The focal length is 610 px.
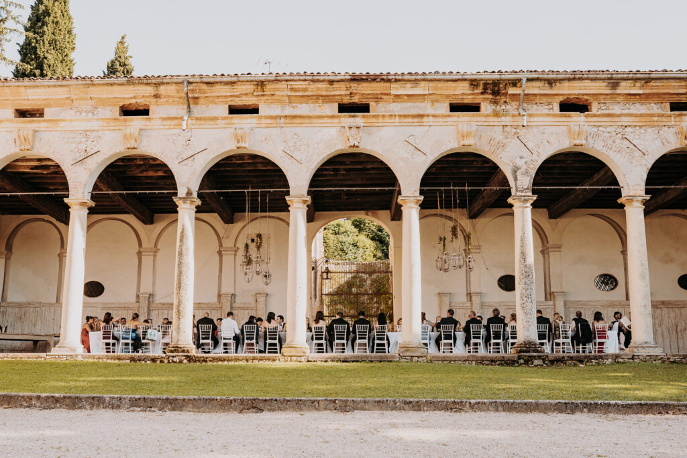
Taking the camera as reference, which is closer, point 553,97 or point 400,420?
point 400,420

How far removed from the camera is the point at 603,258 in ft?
68.6

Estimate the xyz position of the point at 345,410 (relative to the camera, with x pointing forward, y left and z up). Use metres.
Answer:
(8.44, -0.02, -2.50)

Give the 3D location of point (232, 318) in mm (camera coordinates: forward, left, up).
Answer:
(17484, 3164, -2542)

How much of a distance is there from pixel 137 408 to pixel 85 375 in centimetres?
313

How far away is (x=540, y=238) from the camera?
2111 centimetres

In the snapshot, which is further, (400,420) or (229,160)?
(229,160)

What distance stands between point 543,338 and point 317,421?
10.0m

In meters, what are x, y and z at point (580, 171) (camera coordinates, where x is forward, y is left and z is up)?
(17.61, -6.81, 1.66)

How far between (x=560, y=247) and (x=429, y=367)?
1045 cm

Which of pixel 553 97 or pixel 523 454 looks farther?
pixel 553 97

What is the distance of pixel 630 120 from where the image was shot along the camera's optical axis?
585 inches

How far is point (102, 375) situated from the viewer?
11148mm

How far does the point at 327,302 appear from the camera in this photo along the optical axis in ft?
87.7

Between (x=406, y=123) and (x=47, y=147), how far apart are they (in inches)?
349

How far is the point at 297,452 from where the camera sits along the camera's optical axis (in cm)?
600

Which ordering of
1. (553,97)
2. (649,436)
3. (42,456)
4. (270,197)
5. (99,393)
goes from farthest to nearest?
1. (270,197)
2. (553,97)
3. (99,393)
4. (649,436)
5. (42,456)

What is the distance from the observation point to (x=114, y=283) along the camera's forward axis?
70.7 ft

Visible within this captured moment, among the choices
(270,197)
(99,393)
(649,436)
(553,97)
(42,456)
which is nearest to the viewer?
(42,456)

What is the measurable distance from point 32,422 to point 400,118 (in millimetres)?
10321

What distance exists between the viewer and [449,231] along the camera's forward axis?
69.9 ft

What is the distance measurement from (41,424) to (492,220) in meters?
16.6

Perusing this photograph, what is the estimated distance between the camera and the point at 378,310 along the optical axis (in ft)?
91.2
